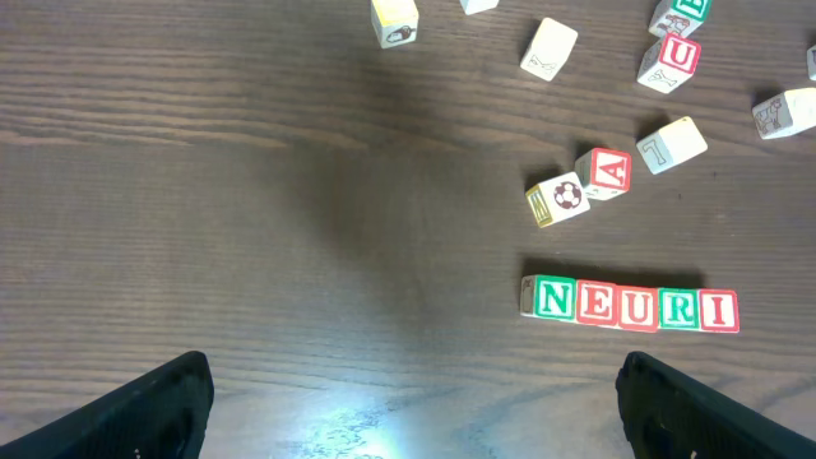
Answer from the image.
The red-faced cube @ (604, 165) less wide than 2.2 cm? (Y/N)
N.

